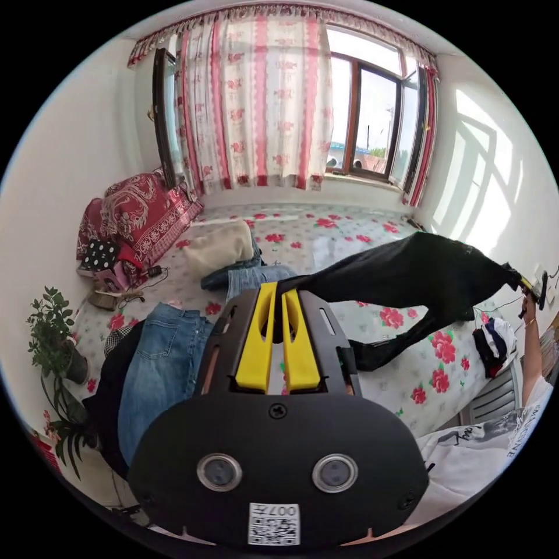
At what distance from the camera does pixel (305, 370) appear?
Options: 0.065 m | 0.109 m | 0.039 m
0.065 m
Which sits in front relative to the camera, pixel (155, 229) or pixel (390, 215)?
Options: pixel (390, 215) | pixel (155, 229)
pixel (155, 229)
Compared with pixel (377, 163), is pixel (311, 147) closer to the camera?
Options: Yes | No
Yes
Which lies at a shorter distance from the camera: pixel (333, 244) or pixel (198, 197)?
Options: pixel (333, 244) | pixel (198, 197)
pixel (333, 244)
